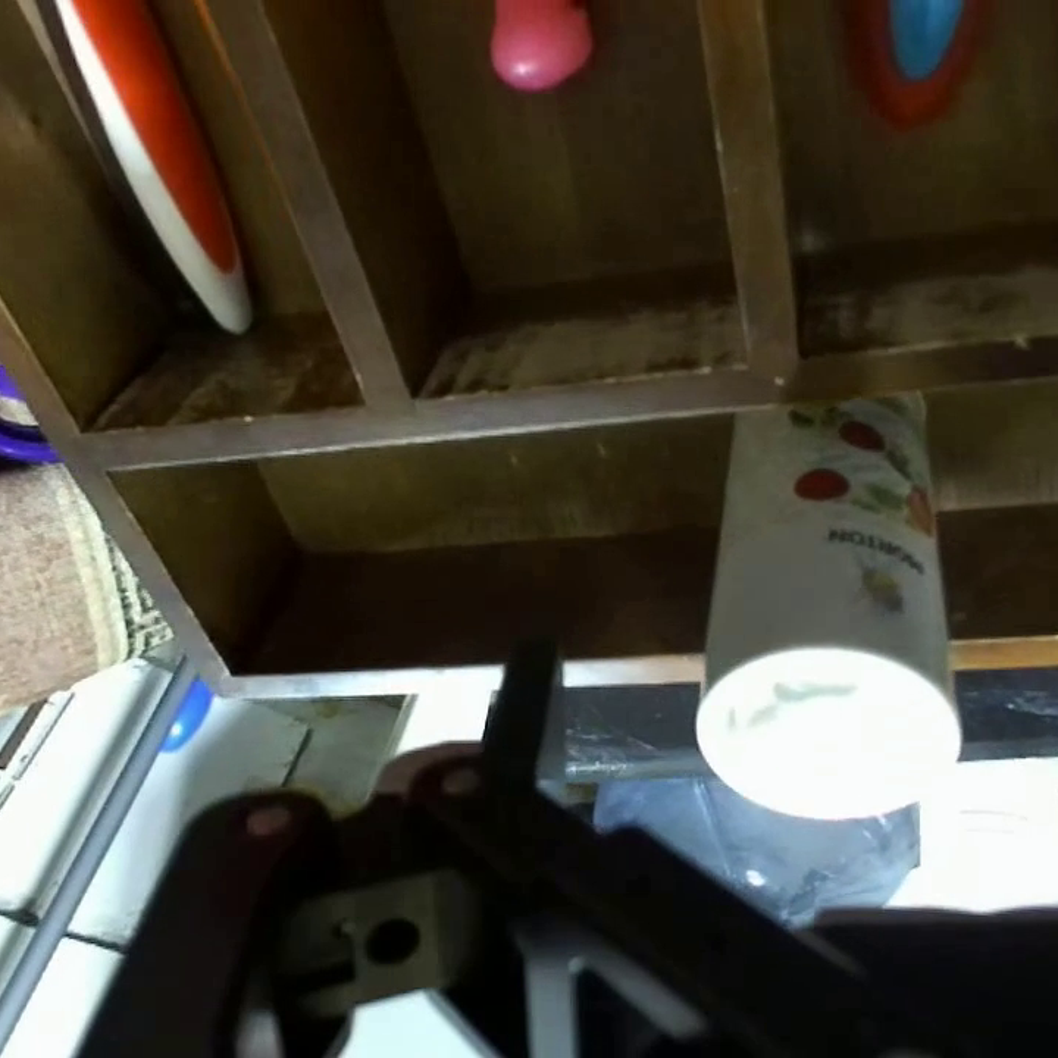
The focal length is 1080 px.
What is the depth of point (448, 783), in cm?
11.3
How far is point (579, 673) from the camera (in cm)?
23.7
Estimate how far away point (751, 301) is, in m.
0.172
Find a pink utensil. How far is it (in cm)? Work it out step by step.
Pixel: (522, 63)
Opposite edges: (491, 45), (591, 45)
Size in pixels = 591 - 491 = 100 px
Physical size ≈ 1.6 cm
Depth = focal length · physical size / size in pixels = 1080 · 1.6 / 100 = 17.3 cm
